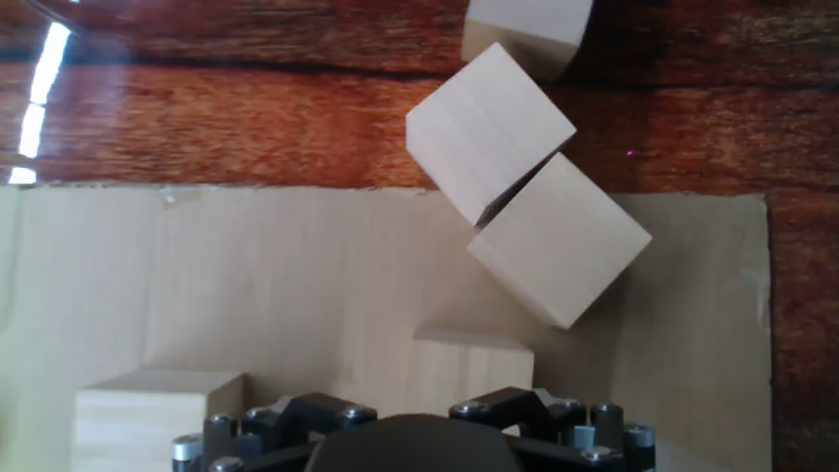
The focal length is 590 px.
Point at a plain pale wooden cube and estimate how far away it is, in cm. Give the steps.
Position in the image: (538, 26)
Opposite edges: (463, 39), (581, 39)
Span in the image = 581 - 463 = 118 px
Physical span ≈ 6.4 cm
Depth = focal length · physical span / span in the image = 590 · 6.4 / 118 = 32.0 cm
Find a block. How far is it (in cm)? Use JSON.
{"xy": [488, 126], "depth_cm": 29.0}
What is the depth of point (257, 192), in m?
0.346
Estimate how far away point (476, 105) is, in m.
0.291
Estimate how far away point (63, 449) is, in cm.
33.2
